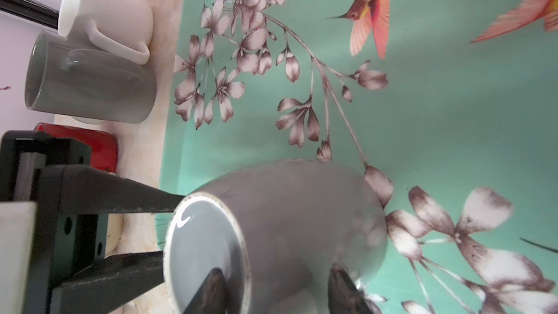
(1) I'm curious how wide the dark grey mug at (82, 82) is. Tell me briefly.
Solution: Probably around 3.0 inches.
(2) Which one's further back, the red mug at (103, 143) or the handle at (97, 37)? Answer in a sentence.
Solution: The red mug is further away.
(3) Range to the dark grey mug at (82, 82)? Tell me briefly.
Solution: Roughly 11.2 inches.
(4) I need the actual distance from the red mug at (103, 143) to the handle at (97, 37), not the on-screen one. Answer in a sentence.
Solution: It comes to 5.8 inches.
